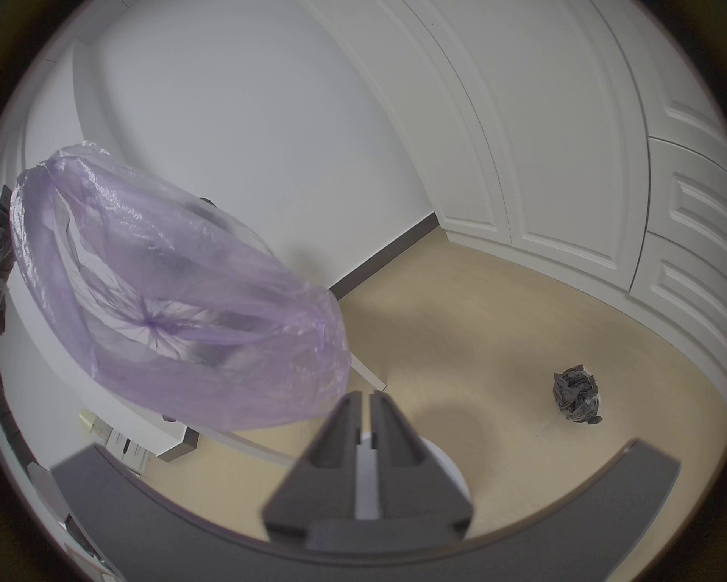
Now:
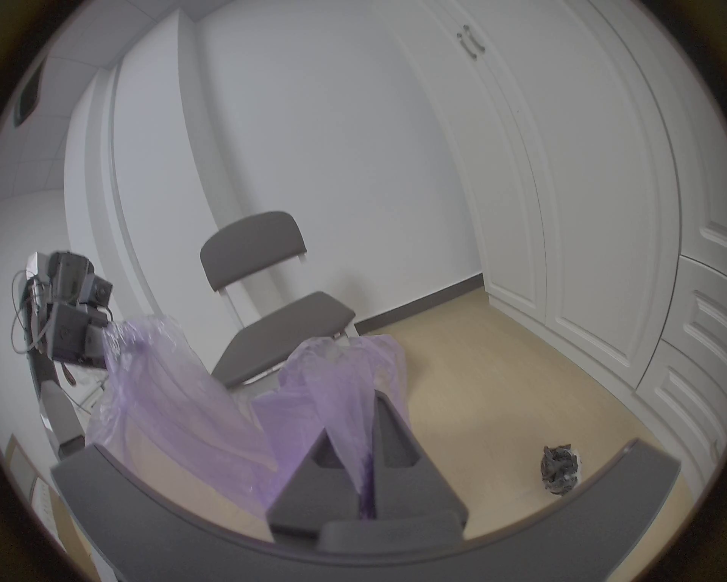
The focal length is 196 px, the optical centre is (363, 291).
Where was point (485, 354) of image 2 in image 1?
[457, 291]
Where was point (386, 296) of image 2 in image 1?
[340, 261]
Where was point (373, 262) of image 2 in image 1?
[316, 228]
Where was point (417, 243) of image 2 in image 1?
[358, 195]
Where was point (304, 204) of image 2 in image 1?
[225, 187]
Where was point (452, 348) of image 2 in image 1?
[421, 294]
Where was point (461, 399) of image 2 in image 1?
[445, 345]
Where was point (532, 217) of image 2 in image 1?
[473, 132]
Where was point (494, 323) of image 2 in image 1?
[458, 258]
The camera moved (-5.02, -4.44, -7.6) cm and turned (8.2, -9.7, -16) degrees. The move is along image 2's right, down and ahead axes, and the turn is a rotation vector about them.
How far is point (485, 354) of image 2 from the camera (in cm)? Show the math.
Match in image 1: (457, 291)
Lens distortion: too large to triangulate
Estimated depth ≈ 67.8 cm
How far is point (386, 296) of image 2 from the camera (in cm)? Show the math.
Match in image 1: (340, 261)
Lens distortion: small
Corrected for the turn = (340, 261) rotated by (-8.2, 9.7, 16) degrees = (378, 289)
Shift in x = 378 - 386 = -8 px, too small to triangulate
Estimated depth ≈ 111.3 cm
